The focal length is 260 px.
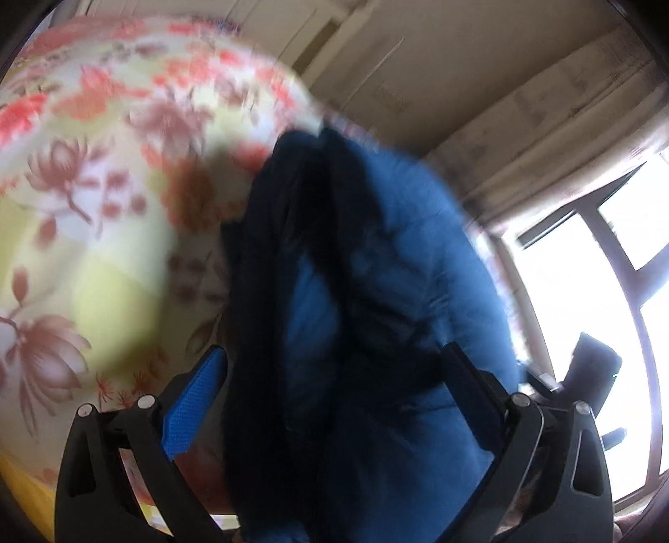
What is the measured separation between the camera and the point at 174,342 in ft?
0.425

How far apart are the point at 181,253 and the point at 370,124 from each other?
1.251 metres

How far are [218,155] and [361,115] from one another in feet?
3.679

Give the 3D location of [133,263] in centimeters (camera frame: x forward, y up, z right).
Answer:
(12.3, 0.8, -12.2)

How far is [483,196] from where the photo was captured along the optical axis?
83.9 centimetres

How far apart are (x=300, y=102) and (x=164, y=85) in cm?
31.9

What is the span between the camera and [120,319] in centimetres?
10.6

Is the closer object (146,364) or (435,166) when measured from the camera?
(146,364)

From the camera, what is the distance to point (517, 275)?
674 millimetres

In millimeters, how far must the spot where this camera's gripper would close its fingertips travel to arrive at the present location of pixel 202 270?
103

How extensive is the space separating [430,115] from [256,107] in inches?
44.54

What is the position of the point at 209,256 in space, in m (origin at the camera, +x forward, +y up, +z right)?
(0.171, 0.014, -0.089)

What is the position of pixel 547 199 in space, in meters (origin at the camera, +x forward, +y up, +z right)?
(0.578, 0.241, 0.677)

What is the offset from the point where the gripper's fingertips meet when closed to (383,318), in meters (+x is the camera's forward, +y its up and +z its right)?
(-0.019, 0.016, 0.023)

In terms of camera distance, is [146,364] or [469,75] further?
[469,75]

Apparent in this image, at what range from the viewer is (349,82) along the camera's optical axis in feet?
3.042

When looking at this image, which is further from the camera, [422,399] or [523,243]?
[523,243]

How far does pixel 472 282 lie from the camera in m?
0.125

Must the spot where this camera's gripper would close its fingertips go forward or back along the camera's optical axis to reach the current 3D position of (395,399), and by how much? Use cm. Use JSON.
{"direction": "back", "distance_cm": 3.2}

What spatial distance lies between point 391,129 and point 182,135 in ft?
4.034

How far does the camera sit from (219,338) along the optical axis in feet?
0.501

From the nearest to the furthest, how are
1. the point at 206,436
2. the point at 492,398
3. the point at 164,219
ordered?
1. the point at 492,398
2. the point at 206,436
3. the point at 164,219

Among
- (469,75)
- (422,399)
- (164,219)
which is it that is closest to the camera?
(422,399)

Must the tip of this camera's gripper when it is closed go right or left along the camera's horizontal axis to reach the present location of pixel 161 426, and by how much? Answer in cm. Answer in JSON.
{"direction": "left", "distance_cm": 5.2}

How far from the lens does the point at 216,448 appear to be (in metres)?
0.118

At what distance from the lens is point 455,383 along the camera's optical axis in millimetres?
90

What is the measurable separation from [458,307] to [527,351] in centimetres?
70.5
